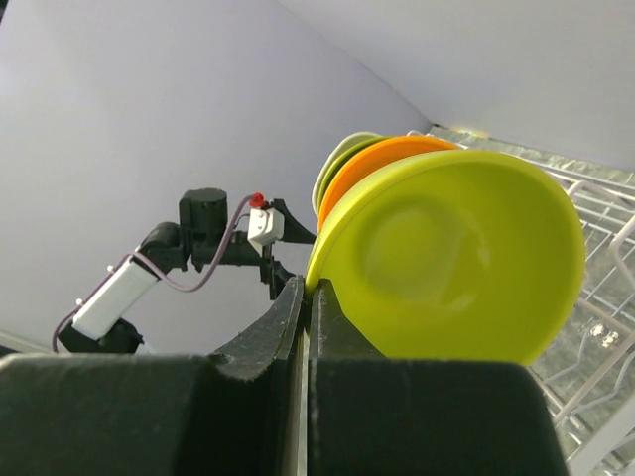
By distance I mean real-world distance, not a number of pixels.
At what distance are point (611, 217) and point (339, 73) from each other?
65.5 cm

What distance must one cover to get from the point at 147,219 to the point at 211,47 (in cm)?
42.5

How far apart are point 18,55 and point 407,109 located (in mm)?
841

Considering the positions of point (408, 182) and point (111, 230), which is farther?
point (111, 230)

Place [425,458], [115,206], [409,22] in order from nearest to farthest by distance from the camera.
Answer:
[425,458]
[409,22]
[115,206]

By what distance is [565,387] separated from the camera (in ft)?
1.222

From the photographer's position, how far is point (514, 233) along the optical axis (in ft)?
0.533

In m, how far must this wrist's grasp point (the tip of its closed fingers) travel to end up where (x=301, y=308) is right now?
0.036

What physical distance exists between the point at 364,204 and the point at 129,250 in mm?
970

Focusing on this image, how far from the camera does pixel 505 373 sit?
0.109 ft

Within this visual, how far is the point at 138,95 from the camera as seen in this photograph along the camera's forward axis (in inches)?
33.19

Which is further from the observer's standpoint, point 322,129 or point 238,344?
point 322,129

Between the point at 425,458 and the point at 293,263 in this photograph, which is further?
the point at 293,263

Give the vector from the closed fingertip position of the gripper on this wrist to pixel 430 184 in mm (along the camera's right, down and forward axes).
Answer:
(49, -40, 13)

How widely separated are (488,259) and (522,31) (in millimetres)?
276

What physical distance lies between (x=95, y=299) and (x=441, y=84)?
0.682 m

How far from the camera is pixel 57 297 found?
0.970m

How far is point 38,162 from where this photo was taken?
2.811ft

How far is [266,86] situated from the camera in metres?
0.879

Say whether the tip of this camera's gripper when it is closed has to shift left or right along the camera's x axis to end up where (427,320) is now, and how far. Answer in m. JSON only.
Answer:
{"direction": "right", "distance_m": 0.053}

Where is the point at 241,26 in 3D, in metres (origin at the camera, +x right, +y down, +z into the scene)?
(-0.179, -0.449, 0.829)

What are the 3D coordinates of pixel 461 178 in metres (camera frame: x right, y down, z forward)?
(0.054, -0.023, 0.155)

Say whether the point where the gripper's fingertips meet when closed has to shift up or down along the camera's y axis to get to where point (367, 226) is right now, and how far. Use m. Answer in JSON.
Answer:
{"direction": "up", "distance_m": 0.023}

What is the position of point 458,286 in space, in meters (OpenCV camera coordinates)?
(0.062, 0.023, 0.181)

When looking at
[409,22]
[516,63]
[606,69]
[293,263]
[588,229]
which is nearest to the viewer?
[606,69]

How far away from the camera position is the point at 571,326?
396mm

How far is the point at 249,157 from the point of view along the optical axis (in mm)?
927
